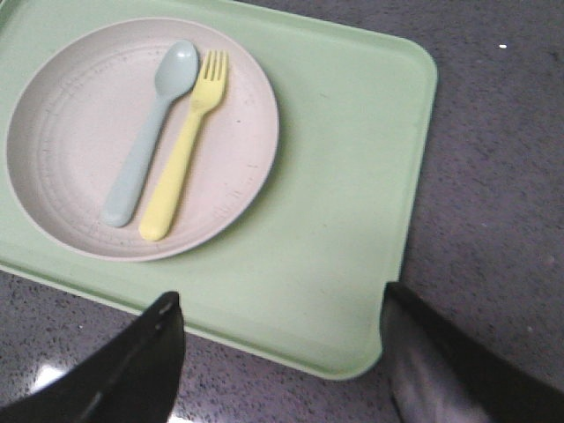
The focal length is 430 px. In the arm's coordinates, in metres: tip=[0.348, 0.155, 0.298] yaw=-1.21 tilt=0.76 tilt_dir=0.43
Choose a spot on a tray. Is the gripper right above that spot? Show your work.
Tray: pixel (285, 288)
Where the gripper would land: (309, 359)
Offset right in the picture ≈ -0.015 m
Offset up in the picture ≈ 0.045 m
Picture right, in the arm's axes = (cos(yaw), sin(yaw)) = (cos(-1.21), sin(-1.21)) = (0.353, -0.936)
Picture up, in the arm's axes = (-sin(yaw), cos(yaw)) = (0.936, 0.353)
Move = offset right * picture right + offset up * picture up = -0.015 * (0.353, -0.936) + 0.045 * (0.936, 0.353) = (0.037, 0.030) m
New position = tip + move = (0.348, 0.155) + (0.037, 0.030) = (0.385, 0.185) m
Distance to move = sqrt(0.037^2 + 0.030^2) = 0.048 m
Lined up (within 0.02 m)? 0.048 >= 0.02, so no
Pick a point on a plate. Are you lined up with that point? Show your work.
Plate: pixel (81, 112)
Where the gripper would land: (309, 359)
Offset right in the picture ≈ -0.173 m
Offset up in the picture ≈ 0.188 m
Picture right, in the arm's axes = (cos(yaw), sin(yaw)) = (cos(-1.21), sin(-1.21)) = (0.353, -0.936)
Picture up, in the arm's axes = (-sin(yaw), cos(yaw)) = (0.936, 0.353)
Move = offset right * picture right + offset up * picture up = -0.173 * (0.353, -0.936) + 0.188 * (0.936, 0.353) = (0.115, 0.228) m
New position = tip + move = (0.348, 0.155) + (0.115, 0.228) = (0.463, 0.383) m
Distance to move = sqrt(0.115^2 + 0.228^2) = 0.255 m
Lined up (within 0.02 m)? 0.255 >= 0.02, so no
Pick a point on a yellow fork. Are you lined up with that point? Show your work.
Yellow fork: pixel (208, 92)
Where the gripper would land: (309, 359)
Offset right in the picture ≈ -0.072 m
Offset up in the picture ≈ 0.201 m
Picture right, in the arm's axes = (cos(yaw), sin(yaw)) = (cos(-1.21), sin(-1.21)) = (0.353, -0.936)
Picture up, in the arm's axes = (-sin(yaw), cos(yaw)) = (0.936, 0.353)
Move = offset right * picture right + offset up * picture up = -0.072 * (0.353, -0.936) + 0.201 * (0.936, 0.353) = (0.163, 0.138) m
New position = tip + move = (0.348, 0.155) + (0.163, 0.138) = (0.511, 0.293) m
Distance to move = sqrt(0.163^2 + 0.138^2) = 0.214 m
Lined up (within 0.02 m)? 0.214 >= 0.02, so no
